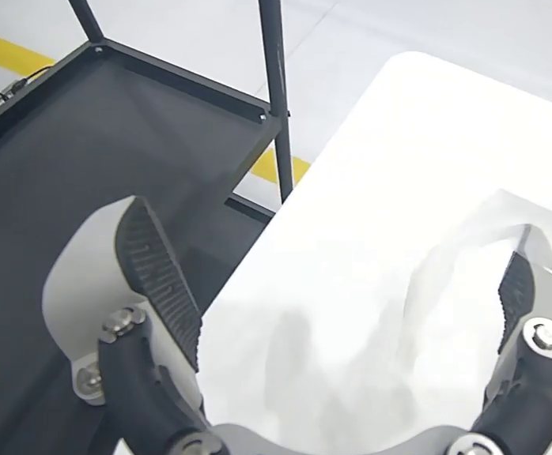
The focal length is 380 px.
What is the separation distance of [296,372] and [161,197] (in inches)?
14.97

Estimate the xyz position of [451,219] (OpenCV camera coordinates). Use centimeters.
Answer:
(11.9, -0.5, 24.2)

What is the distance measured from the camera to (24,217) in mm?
535

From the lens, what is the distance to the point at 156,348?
0.280 feet

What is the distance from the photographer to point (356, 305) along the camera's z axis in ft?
0.722

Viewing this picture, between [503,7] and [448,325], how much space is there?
5.662 feet

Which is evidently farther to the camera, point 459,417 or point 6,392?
point 6,392

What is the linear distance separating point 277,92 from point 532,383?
506 millimetres

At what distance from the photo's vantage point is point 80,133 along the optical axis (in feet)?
1.947

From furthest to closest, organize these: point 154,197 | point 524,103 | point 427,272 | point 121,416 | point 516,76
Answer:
point 516,76
point 154,197
point 524,103
point 427,272
point 121,416

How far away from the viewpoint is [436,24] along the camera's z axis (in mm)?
1336

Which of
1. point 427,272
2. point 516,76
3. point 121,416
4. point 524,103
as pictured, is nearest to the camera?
point 121,416

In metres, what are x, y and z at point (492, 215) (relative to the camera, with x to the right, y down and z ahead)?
(0.148, -0.008, 0.241)

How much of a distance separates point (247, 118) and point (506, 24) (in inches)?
53.34

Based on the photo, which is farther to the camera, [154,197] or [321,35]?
[321,35]

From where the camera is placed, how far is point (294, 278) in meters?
0.231

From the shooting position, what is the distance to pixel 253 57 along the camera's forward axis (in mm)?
1235

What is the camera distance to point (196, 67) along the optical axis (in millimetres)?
1216

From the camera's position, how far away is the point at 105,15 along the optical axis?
1.374m

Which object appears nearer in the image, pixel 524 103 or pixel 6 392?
pixel 524 103

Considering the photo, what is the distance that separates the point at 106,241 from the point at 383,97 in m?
0.268

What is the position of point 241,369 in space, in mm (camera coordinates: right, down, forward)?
(-18, 76, 209)

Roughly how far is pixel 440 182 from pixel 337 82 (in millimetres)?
1049
